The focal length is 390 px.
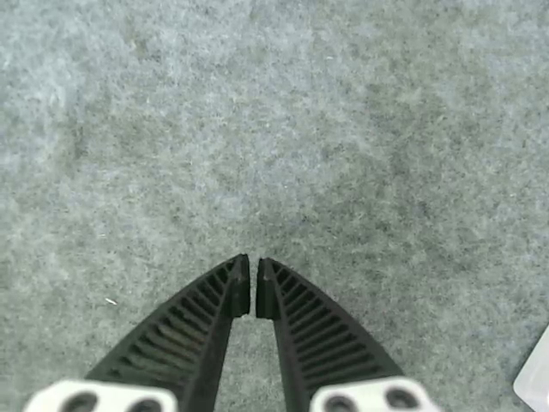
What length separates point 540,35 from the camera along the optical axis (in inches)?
6.95

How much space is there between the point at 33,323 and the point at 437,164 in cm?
17.7

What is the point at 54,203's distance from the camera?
155 millimetres

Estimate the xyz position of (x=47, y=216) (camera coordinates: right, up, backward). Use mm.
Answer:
(-88, -6, -155)

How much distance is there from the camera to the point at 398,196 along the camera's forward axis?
0.17 meters

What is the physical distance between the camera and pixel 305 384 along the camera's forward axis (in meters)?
0.08

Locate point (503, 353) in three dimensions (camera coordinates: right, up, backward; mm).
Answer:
(98, -63, -164)

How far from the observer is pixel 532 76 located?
175 mm

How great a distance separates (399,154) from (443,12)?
0.223ft

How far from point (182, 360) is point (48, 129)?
0.389ft

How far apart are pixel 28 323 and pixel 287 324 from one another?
0.368ft

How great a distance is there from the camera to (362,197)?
0.540 ft

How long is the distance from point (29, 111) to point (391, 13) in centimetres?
15.8

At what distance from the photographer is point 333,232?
16.3 centimetres

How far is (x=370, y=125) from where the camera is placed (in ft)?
0.55

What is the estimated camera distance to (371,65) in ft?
0.56

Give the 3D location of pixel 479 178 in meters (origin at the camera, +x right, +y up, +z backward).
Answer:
(0.090, 0.010, -0.169)

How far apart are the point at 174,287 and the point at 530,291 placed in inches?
5.94
